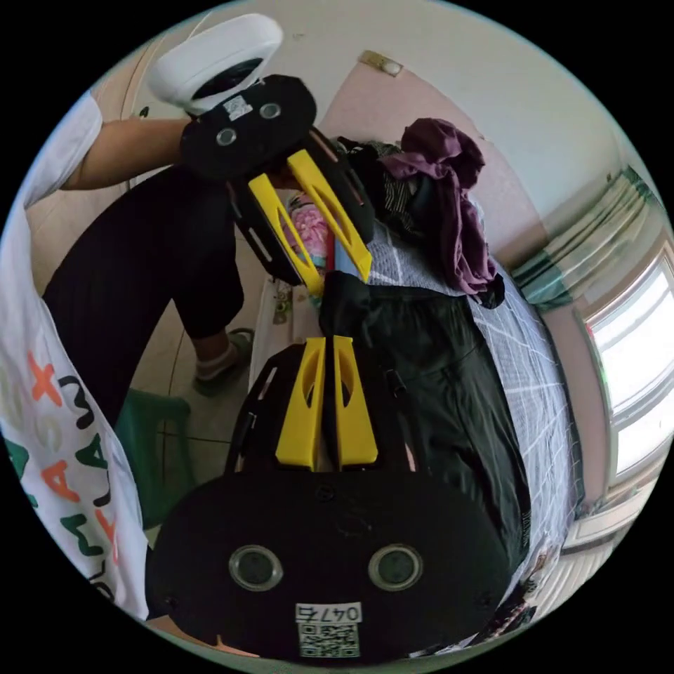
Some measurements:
In this image, pixel [452, 232] is behind pixel [300, 309] by roughly 10 cm.
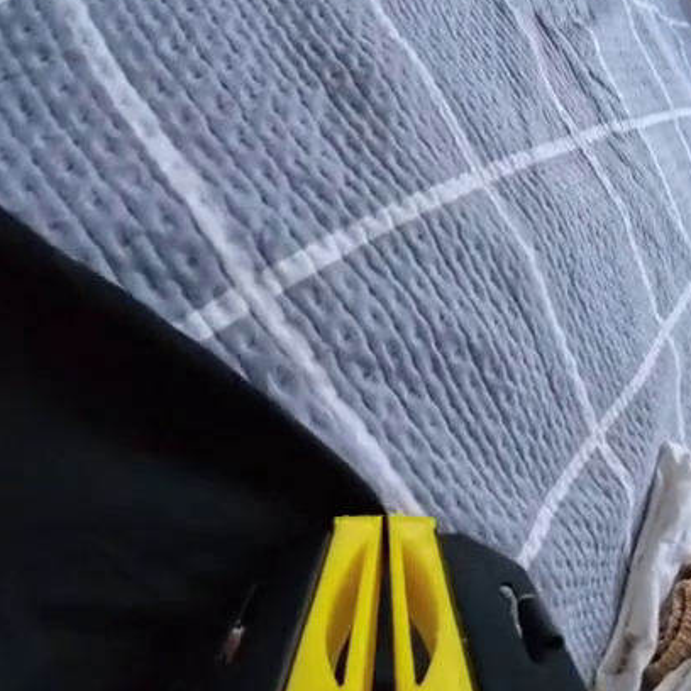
In this image, pixel [524, 329] is behind pixel [229, 190] by roughly 8 cm.
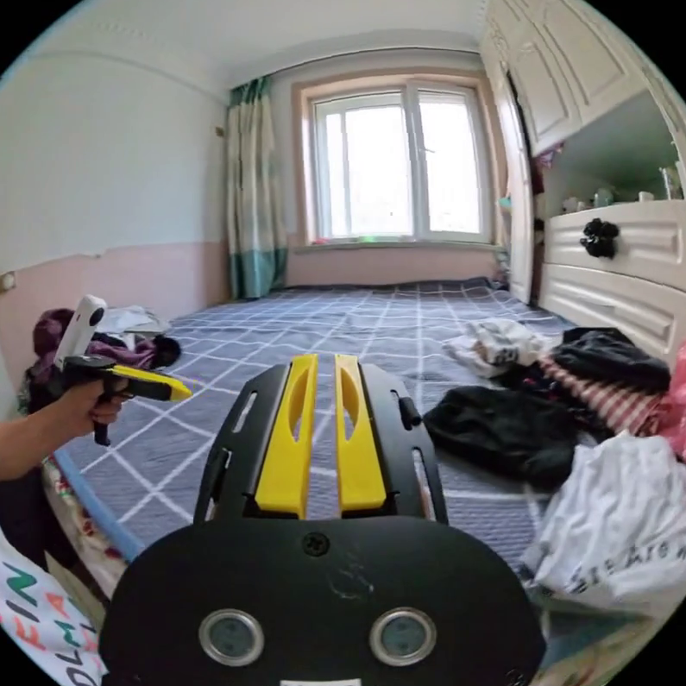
In this image, pixel [427, 305] is behind pixel [477, 395] by roughly 102 cm.
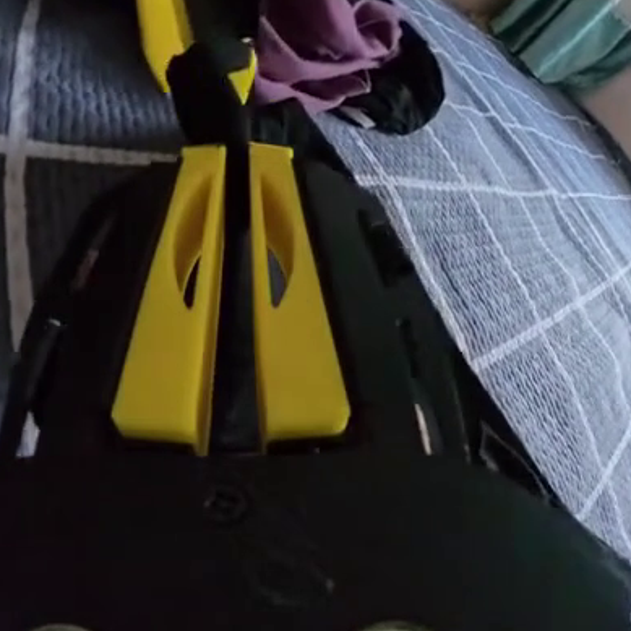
In this image, pixel [513, 2] is behind pixel [446, 133] by roughly 77 cm.
